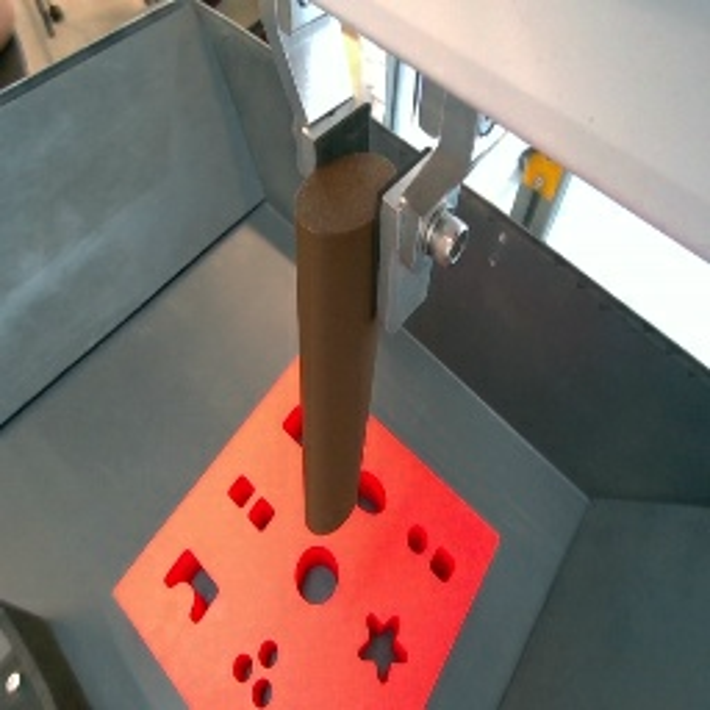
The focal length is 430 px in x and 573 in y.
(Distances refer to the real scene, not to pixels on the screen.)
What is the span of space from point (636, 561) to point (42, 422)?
0.58 m

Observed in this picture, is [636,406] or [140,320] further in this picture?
[140,320]

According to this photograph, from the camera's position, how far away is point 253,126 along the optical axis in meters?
0.55

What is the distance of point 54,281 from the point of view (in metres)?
0.46

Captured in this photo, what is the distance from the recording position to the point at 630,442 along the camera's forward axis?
0.39 meters

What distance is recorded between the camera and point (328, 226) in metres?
0.12

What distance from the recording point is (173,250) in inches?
21.16

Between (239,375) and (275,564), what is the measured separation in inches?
7.25

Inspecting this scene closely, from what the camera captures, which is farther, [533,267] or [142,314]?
[142,314]

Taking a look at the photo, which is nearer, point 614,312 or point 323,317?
point 323,317

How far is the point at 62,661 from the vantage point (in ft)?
1.17

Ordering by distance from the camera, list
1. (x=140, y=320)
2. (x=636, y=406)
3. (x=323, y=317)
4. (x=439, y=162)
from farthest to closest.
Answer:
(x=140, y=320) → (x=636, y=406) → (x=323, y=317) → (x=439, y=162)

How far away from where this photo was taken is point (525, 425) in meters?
0.46

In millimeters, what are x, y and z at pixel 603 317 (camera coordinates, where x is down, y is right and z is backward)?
(-24, 220, -369)

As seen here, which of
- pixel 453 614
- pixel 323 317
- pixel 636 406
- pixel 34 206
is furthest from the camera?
pixel 34 206

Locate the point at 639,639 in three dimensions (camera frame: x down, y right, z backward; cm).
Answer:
(16.3, 22.2, -32.6)

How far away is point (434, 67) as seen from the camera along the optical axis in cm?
8.2

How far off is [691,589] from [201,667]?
0.38 meters

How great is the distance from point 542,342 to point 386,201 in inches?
13.75

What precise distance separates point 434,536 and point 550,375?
169 mm

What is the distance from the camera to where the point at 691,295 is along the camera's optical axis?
1.285 ft

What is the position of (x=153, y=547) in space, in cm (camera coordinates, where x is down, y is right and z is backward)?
(12.1, -16.2, -36.0)

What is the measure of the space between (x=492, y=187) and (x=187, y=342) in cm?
36.2
